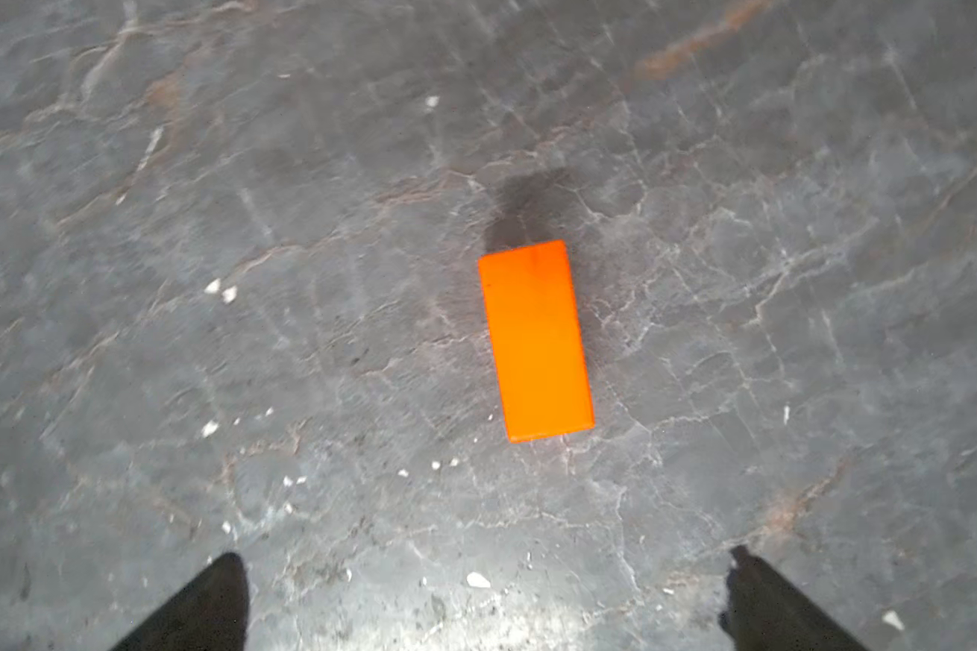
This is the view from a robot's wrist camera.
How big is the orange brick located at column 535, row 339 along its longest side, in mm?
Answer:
Probably 59mm.
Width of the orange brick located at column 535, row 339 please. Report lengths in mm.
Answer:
Around 30mm, I'd say.
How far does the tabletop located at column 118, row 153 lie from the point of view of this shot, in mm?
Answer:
Roughly 199mm.
